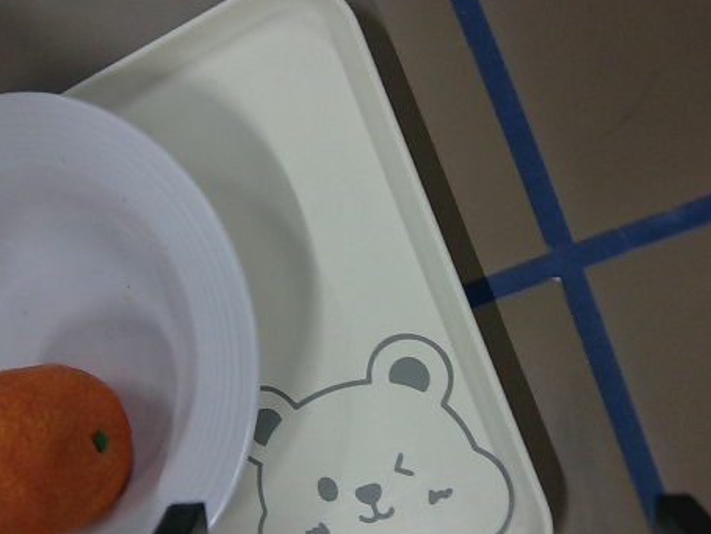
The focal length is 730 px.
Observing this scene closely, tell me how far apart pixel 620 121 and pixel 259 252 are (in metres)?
0.15

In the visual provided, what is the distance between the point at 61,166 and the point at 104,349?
8.7 cm

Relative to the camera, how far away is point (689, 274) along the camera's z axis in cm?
26.0

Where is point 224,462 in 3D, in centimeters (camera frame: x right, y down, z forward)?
(-5.2, 7.8, 29.3)

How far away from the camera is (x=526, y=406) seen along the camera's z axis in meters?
0.28

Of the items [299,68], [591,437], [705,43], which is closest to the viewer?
[705,43]

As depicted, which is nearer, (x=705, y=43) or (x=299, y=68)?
(x=705, y=43)

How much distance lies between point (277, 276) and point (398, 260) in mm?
54

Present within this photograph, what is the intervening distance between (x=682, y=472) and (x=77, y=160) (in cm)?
27.2

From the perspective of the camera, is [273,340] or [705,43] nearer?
[705,43]

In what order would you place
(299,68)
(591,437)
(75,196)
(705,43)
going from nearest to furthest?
(705,43)
(591,437)
(299,68)
(75,196)

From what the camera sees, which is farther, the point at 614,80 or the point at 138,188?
the point at 138,188

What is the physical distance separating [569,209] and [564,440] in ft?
0.29

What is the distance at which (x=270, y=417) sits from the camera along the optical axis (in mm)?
319

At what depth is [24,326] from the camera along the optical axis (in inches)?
14.03

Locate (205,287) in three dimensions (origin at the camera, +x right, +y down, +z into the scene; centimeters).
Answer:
(-6.1, 0.8, 29.7)

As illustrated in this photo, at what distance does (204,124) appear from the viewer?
1.043ft

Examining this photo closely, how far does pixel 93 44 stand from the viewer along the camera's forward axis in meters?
0.34

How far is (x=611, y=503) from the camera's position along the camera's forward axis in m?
0.28

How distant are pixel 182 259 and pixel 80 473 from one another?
0.10 m

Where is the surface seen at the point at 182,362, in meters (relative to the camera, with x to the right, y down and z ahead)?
(-0.076, 0.042, 0.322)

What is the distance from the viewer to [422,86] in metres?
0.29

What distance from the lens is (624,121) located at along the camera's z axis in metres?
0.26
